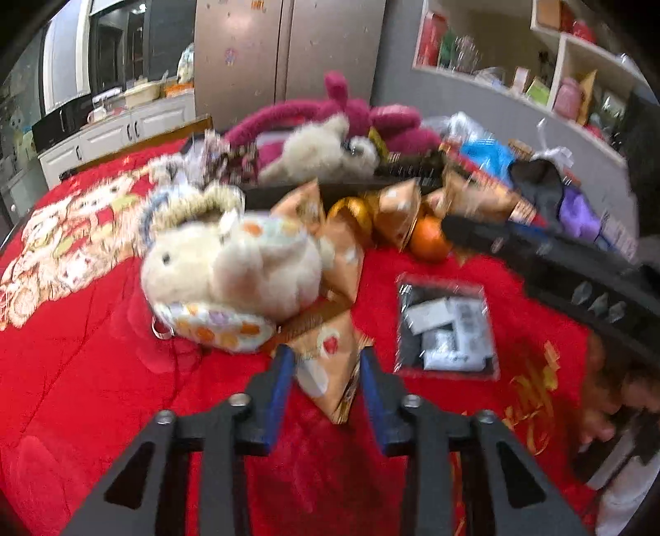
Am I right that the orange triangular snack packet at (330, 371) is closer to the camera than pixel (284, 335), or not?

yes

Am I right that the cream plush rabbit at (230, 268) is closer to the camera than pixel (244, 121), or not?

yes

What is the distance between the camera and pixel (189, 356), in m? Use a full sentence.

Seen from the camera, pixel (189, 356) lies at a depth of 0.128 m.

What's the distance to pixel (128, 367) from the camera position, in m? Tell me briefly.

Pixel (128, 367) appears at a camera distance of 0.115 m.

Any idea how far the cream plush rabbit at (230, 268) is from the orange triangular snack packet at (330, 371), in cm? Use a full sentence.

The cream plush rabbit at (230, 268) and the orange triangular snack packet at (330, 371) are 6.5 cm apart.

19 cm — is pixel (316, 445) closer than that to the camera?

yes

